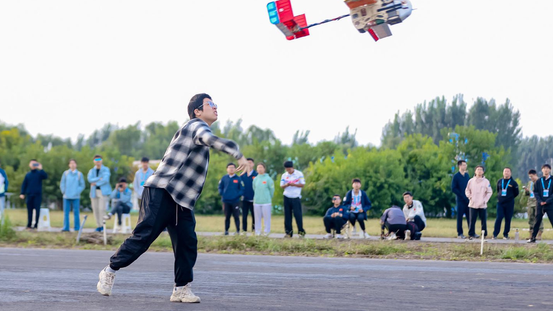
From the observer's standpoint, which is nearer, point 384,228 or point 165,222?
point 165,222

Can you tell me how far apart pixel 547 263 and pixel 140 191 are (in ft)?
39.3

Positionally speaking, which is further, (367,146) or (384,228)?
(367,146)

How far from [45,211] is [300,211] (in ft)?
32.3

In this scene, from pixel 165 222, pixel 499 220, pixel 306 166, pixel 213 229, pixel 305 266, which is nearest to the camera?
pixel 165 222

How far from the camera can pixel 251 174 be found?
19911 millimetres

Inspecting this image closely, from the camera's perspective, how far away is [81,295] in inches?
286

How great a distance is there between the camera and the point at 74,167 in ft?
70.0

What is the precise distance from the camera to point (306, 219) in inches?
1488

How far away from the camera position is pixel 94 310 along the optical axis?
20.6ft

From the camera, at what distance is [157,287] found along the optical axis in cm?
802

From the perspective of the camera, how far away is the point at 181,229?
6.80 metres

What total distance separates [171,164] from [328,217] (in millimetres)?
12875

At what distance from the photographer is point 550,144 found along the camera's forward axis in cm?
5249

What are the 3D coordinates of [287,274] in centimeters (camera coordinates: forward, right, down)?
(980, 15, 164)

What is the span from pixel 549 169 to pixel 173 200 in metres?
13.0

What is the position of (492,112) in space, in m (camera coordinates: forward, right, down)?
(64.32, 19.78, -3.96)

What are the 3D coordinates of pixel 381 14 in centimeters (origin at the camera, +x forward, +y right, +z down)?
(1617, 243, -326)

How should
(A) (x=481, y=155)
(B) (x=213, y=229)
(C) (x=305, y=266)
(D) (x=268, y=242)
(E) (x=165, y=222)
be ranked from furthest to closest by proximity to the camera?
(A) (x=481, y=155) > (B) (x=213, y=229) > (D) (x=268, y=242) > (C) (x=305, y=266) > (E) (x=165, y=222)

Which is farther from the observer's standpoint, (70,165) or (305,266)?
(70,165)

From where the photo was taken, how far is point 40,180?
71.0 ft

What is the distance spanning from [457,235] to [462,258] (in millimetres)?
6760

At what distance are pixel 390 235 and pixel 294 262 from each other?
651 cm
